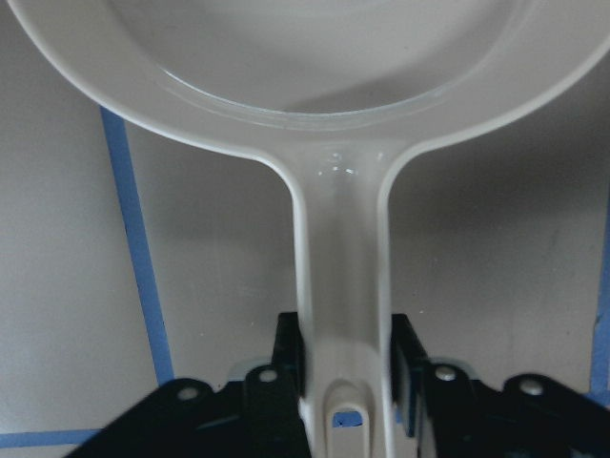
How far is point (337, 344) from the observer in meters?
0.15

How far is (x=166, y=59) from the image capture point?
184 mm

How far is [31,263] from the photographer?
22.5cm

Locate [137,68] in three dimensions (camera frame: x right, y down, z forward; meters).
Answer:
(-0.069, -0.063, 0.175)

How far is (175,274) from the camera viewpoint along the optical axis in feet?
0.74

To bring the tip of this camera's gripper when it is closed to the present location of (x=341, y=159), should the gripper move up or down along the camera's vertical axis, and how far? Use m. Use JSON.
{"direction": "up", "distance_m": 0.061}

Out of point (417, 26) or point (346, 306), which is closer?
point (346, 306)

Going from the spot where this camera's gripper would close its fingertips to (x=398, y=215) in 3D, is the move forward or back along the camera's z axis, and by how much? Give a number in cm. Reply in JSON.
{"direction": "forward", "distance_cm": 5.8}

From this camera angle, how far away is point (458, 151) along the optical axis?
20.9 cm

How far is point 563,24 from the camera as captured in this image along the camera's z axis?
155mm

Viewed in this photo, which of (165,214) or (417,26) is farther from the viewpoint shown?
(165,214)

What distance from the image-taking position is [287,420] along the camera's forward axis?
0.09m

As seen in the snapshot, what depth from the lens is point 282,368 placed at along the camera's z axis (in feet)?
0.38

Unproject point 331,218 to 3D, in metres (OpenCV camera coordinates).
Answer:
(0.006, -0.003, 0.147)

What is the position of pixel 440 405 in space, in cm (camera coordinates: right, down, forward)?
(2.5, 3.5, 8.8)

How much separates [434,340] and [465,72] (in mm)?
134

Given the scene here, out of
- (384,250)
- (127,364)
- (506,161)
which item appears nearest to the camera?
(384,250)

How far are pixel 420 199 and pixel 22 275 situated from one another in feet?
0.67

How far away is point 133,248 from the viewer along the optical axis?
22.3cm

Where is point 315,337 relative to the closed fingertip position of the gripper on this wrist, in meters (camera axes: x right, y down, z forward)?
(-0.010, -0.002, -0.012)

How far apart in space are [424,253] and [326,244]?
0.09 meters

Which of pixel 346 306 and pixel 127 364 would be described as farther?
pixel 127 364

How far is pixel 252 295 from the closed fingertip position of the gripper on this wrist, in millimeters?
82

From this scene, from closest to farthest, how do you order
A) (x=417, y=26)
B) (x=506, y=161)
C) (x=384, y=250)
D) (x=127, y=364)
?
(x=384, y=250) < (x=417, y=26) < (x=506, y=161) < (x=127, y=364)

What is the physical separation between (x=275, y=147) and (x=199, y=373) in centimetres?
15.2

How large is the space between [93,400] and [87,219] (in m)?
0.10
